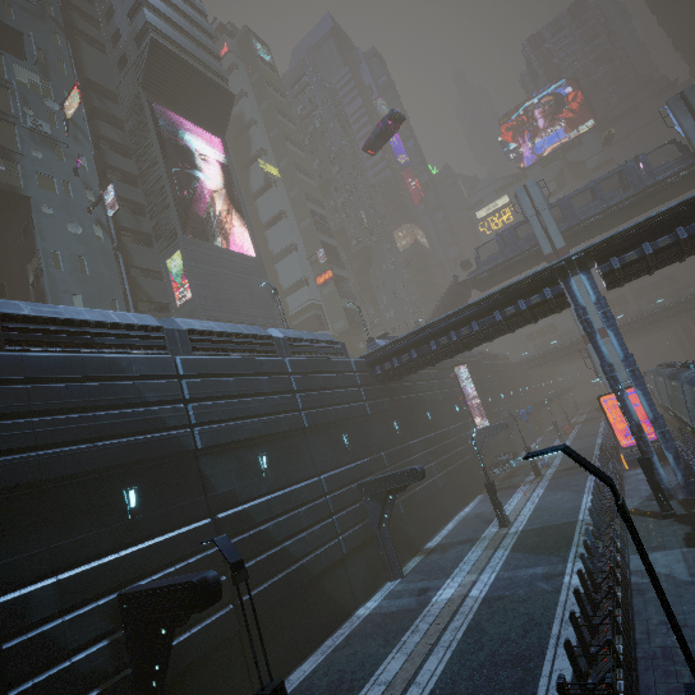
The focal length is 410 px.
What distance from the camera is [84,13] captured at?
134 ft

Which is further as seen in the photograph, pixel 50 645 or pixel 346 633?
pixel 346 633

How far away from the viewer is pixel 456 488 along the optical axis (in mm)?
30424

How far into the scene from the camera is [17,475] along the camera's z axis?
10267 millimetres

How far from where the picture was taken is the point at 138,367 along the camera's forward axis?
14.0 metres

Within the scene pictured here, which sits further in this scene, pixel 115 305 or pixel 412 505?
pixel 115 305

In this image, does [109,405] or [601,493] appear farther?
[601,493]

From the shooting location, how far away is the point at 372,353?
26.7 meters

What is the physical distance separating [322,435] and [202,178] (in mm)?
72520

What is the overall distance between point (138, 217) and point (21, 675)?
3368cm

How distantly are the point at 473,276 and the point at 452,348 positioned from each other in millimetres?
26133

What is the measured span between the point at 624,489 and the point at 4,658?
25635 mm

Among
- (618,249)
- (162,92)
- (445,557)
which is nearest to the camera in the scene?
(618,249)

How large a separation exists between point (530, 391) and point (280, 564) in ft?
207

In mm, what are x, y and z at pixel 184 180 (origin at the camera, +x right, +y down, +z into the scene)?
(-20540, -21051, 53232)

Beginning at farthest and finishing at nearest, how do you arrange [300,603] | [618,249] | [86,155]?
1. [86,155]
2. [618,249]
3. [300,603]

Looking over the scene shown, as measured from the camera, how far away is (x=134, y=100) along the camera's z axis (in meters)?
37.9

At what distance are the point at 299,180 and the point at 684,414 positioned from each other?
61672 mm

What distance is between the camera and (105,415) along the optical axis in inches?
493

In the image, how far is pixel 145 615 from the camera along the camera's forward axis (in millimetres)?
10125

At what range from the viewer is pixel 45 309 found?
13.2 meters

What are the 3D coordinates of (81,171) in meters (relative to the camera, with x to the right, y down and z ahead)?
(-19.40, -12.79, 30.90)

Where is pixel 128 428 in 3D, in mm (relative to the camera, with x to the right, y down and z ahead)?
(-6853, 2559, 12898)
